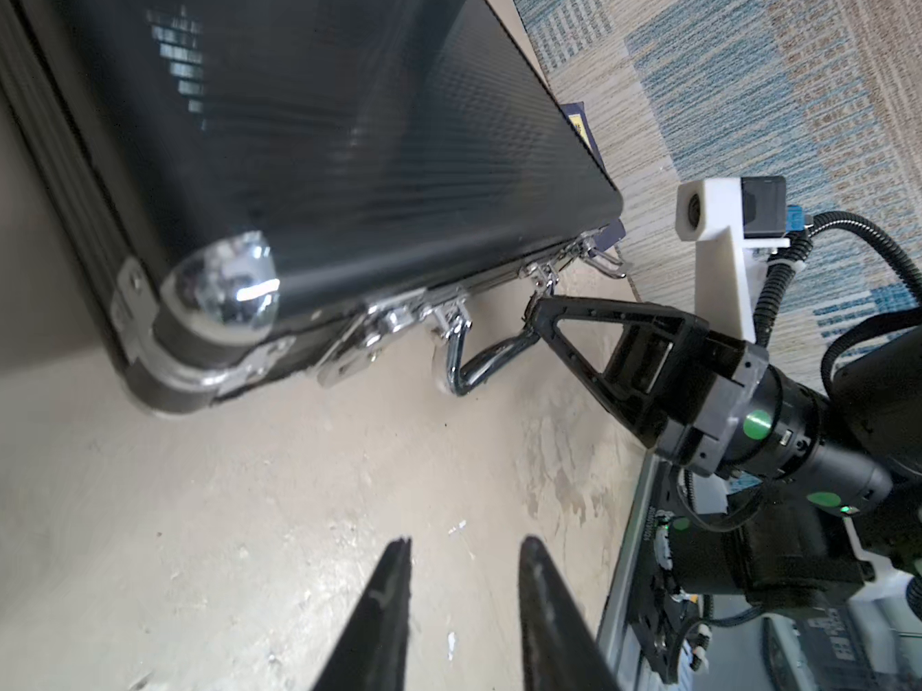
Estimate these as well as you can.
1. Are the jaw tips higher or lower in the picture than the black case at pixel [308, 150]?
The jaw tips are lower in the picture.
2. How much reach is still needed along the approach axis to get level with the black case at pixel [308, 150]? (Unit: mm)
About 60 millimetres along the axis.
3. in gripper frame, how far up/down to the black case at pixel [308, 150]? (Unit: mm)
Go 65 millimetres up.
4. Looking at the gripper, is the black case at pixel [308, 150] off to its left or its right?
left
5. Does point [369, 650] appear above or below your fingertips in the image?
Point [369, 650] appears below the fingertips in the image.
